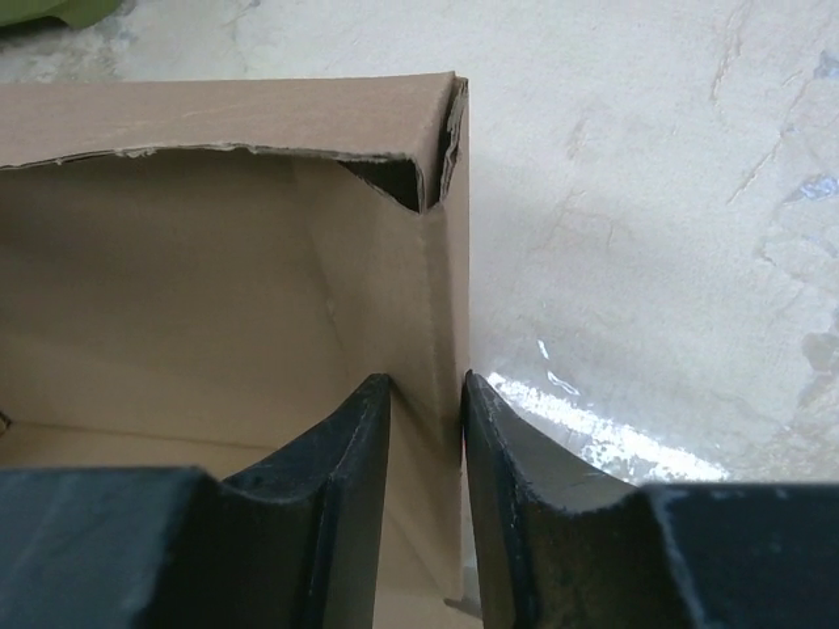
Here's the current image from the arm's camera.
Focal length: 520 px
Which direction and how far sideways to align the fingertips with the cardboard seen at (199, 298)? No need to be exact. 9 centimetres left
